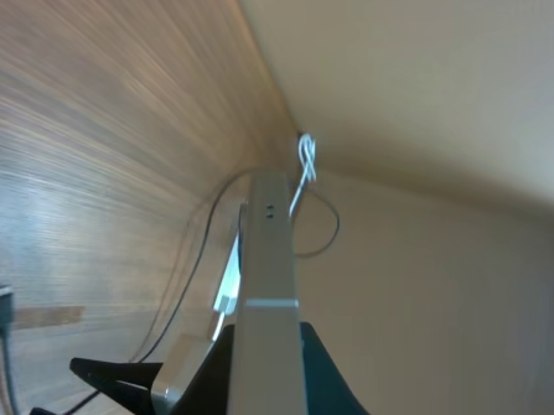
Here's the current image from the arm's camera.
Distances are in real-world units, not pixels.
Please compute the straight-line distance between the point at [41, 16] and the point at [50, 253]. ~17.0 centimeters
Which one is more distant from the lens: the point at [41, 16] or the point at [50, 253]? the point at [50, 253]
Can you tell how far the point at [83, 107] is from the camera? ~30.1 centimeters
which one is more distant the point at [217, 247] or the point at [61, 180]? the point at [217, 247]
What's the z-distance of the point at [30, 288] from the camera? ~29.9 centimeters
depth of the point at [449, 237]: ~101.3 centimeters
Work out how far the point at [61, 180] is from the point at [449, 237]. ~93.4 centimeters
